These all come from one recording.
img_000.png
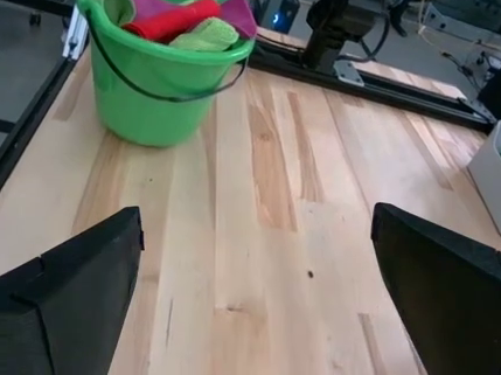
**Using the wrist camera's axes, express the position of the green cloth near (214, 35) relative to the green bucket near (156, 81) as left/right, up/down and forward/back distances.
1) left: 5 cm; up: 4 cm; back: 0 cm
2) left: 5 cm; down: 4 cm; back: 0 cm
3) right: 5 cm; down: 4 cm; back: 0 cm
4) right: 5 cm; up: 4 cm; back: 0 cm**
4) right: 5 cm; up: 4 cm; back: 0 cm

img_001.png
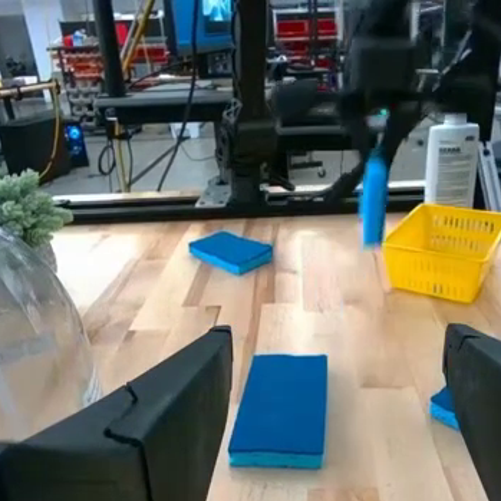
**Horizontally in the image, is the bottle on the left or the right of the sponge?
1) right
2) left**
1) right

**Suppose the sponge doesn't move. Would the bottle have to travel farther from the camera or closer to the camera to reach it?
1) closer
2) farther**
1) closer

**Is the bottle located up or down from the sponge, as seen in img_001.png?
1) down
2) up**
2) up

